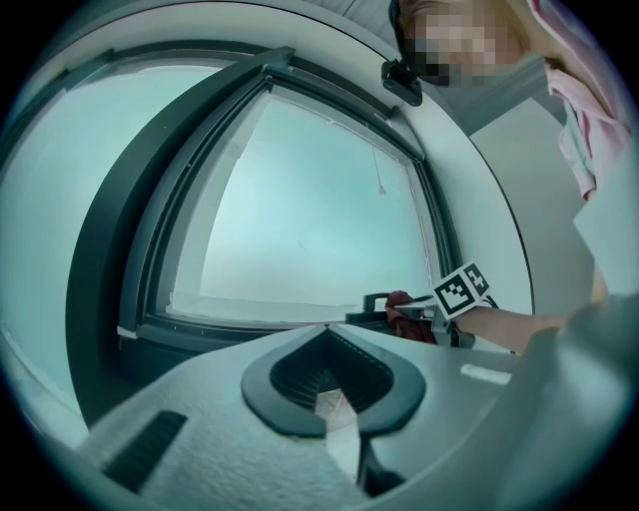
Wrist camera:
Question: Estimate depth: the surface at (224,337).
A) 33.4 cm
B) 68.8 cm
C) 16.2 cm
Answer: C) 16.2 cm

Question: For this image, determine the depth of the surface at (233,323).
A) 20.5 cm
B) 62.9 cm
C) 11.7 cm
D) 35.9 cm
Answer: A) 20.5 cm

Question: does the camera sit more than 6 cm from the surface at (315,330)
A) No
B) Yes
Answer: B) Yes

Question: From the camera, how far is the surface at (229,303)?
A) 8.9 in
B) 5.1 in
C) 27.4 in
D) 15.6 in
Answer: A) 8.9 in

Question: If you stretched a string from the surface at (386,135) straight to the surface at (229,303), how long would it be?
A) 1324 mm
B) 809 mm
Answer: B) 809 mm

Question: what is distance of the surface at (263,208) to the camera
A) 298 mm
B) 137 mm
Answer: A) 298 mm

